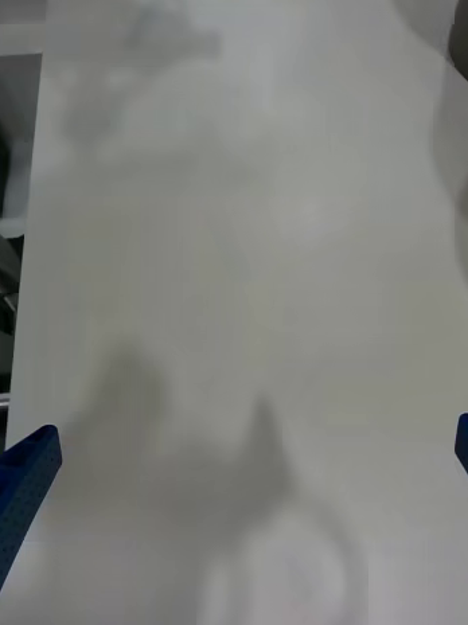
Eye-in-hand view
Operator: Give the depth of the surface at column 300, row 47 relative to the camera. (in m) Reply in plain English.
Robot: The surface at column 300, row 47 has a depth from the camera of 0.534 meters.
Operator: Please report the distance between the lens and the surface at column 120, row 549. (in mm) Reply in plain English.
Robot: The surface at column 120, row 549 is at a depth of 376 millimeters.
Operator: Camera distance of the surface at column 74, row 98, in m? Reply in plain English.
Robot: The range from the camera to the surface at column 74, row 98 is 0.513 meters.
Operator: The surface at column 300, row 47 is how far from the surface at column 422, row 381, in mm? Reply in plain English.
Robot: The distance of the surface at column 422, row 381 from the surface at column 300, row 47 is about 361 millimeters.
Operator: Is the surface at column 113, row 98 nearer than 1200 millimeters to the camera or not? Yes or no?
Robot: Yes.
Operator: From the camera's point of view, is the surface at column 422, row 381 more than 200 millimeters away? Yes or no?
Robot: Yes.
